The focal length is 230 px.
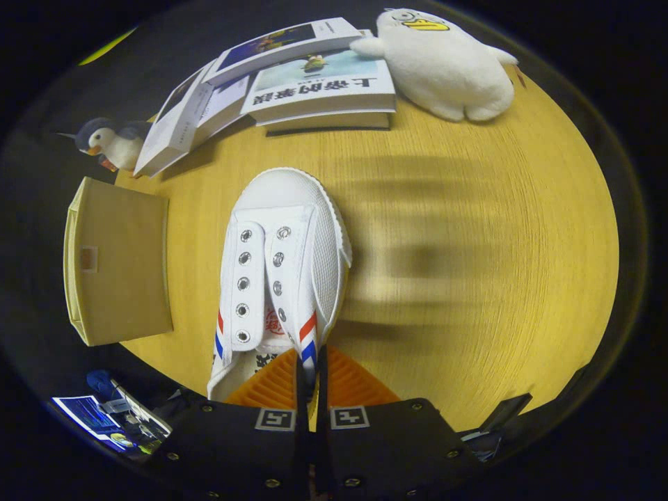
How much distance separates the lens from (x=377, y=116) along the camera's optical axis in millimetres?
205

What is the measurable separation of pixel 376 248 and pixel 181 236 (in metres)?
0.30

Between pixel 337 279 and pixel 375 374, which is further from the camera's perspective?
pixel 375 374

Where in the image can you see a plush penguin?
(106, 142)

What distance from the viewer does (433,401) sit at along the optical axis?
185 millimetres

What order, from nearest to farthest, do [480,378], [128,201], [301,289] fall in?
1. [301,289]
2. [480,378]
3. [128,201]

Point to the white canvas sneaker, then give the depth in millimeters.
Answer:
[278,279], 125 millimeters

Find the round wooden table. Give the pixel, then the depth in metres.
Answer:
[486,279], 0.191 metres

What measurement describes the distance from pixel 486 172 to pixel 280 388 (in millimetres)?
284

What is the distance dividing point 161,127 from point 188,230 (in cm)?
22.4

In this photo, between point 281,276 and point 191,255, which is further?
point 191,255

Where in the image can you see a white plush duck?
(444,62)

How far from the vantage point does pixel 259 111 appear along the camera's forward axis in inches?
7.67

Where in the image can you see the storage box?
[118,261]

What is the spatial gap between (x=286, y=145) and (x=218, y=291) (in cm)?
24.2

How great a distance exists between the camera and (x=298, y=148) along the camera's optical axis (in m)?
0.26

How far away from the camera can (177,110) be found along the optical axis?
22.8cm

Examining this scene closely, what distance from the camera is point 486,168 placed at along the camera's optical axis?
199 mm

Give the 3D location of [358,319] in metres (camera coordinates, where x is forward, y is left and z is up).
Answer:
(0.222, -0.026, -0.079)

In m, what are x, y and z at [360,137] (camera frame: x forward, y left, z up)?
(0.242, -0.035, 0.155)

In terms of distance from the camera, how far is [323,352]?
122mm

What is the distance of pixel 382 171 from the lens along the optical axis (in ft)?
0.76
